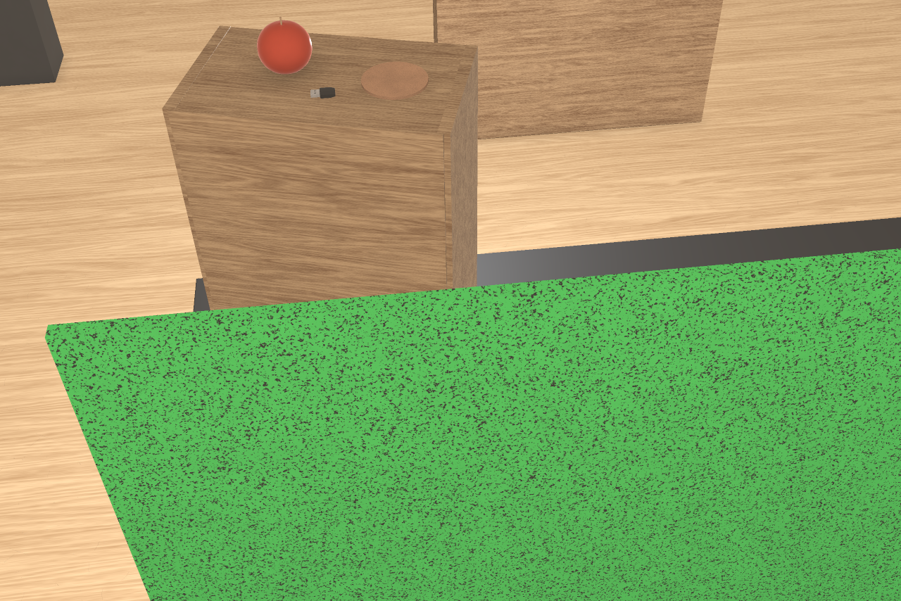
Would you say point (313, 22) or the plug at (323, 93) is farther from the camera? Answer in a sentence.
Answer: That's point (313, 22).
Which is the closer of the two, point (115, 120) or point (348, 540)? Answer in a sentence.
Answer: Point (348, 540) sits closer.
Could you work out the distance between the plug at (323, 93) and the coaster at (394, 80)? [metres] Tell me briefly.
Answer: Around 0.10 m, point to point.
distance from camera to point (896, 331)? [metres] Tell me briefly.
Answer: About 1.26 m from the camera.
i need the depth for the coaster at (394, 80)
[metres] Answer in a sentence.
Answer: It's about 1.35 m away.
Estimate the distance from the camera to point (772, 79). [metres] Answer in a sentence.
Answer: I'd say 3.72 m.
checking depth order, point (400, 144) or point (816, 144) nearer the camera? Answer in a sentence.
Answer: Point (400, 144) is closer to the camera.
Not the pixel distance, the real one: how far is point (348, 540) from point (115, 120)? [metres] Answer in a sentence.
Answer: My estimate is 2.57 m.
